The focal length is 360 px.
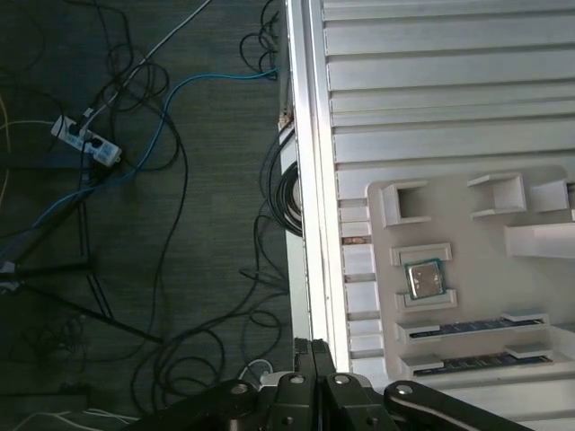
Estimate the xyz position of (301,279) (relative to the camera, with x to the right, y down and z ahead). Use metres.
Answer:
(0.042, 0.183, 1.093)

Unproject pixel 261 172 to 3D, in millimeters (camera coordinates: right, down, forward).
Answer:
(-88, -162, 1215)

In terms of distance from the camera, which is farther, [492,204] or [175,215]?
[175,215]

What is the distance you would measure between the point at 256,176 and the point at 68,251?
672mm

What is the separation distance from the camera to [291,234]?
1094mm

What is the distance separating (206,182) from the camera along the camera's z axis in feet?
3.980

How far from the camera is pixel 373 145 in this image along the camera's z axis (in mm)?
382

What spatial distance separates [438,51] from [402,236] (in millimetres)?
209

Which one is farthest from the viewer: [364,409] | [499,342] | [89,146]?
[89,146]

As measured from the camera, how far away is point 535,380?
0.376 m

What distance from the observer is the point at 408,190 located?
369 mm

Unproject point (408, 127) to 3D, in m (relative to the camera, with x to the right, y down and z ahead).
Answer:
(0.131, -0.100, 0.384)

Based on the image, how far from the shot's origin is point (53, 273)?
101.3cm

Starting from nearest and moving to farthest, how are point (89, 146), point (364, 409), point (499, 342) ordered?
point (364, 409), point (499, 342), point (89, 146)

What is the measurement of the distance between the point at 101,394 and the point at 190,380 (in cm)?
30.2

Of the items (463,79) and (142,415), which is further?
(142,415)

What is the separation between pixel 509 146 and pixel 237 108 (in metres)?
0.985

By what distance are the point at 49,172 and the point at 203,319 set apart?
2.319 ft

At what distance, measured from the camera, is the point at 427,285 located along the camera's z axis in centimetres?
35.6

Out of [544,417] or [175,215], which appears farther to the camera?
[175,215]

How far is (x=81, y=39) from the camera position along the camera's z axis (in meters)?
1.211

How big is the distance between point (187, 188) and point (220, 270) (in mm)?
303

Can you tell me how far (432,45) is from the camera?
389 millimetres
